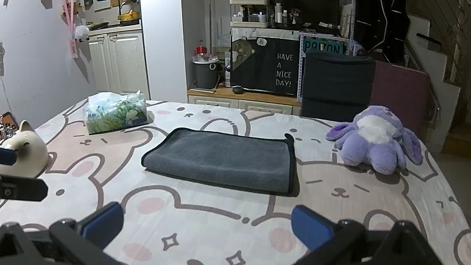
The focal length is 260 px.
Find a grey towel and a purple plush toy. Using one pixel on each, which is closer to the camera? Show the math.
Grey towel: pixel (205, 157), depth ≈ 54.3 cm
Purple plush toy: pixel (374, 140), depth ≈ 47.1 cm
Depths: 47.1 < 54.3
Closer to the camera: purple plush toy
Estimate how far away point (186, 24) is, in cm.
218.6
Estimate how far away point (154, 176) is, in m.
0.514
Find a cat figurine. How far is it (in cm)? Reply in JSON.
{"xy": [26, 143], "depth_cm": 48.6}
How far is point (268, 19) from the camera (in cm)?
202.0
